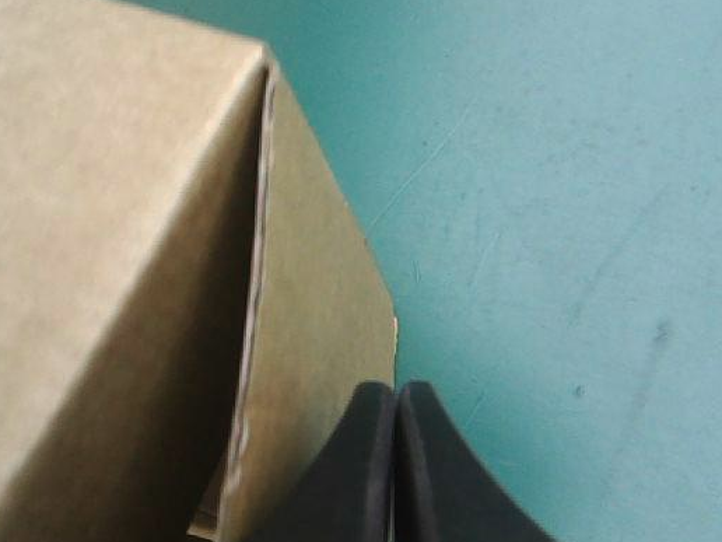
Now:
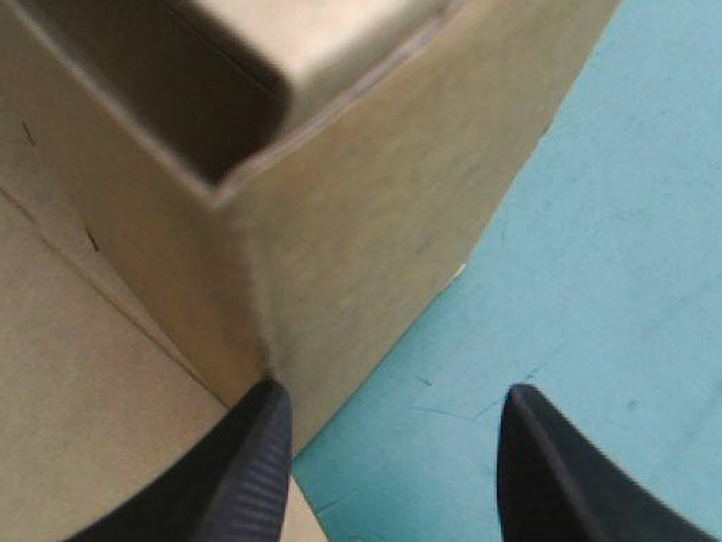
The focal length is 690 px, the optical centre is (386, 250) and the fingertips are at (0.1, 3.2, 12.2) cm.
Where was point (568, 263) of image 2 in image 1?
[483, 279]
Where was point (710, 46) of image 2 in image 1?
out of view
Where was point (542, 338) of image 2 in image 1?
[480, 359]
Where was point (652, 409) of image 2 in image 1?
[599, 387]
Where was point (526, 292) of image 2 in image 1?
[453, 321]
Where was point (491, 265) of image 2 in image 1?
[415, 309]
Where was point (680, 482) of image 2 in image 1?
[644, 444]
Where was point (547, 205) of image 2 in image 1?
[447, 229]
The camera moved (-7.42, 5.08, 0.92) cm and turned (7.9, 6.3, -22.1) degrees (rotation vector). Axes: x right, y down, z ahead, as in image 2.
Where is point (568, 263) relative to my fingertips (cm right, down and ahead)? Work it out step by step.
Match in image 1: (483, 279)
Lens distortion: small
With the camera's turn undone = (483, 279) rotated by (-7.9, -6.3, 22.1) degrees = (373, 393)
Shift in x = 373 − 568 = -195 px
Pixels from centre = 373 − 386 = -13 px
Depth = (focal length × move right − pixels from centre × move ahead) / shift = (690 × (-7.42) − (-13) × 0.92) / (-195) = (-5119.8 − (-11.96)) / (-195) = -5107.84 / (-195) = 26.2 cm
Right of the camera = (x − centre x) × depth / focal length = (568 − 386) × 26.2 / 690 = 6.9 cm
Down from the camera = (y − centre y) × depth / focal length = (263 − 250) × 26.2 / 690 = 0.5 cm
Offset = (right, down, depth) − fingertips = (6.9, 0.5, 26.2) − (0.1, 3.2, 12.2) = (6.8, -2.7, 14.0) cm
Would closing now pinch that exact spot? no
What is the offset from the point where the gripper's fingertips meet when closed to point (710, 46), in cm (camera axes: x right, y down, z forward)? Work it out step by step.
Match in image 1: out of view, so can't triangulate
Depth ≈ 30.0 cm
Right of the camera ≈ 13.9 cm
Down from the camera ≈ -8.8 cm
Offset = (right, down, depth) − fingertips = (13.9, -8.8, 30.0) − (0.1, 3.2, 12.2) = (13.8, -12.0, 17.8) cm
Would closing now pinch that exact spot? no
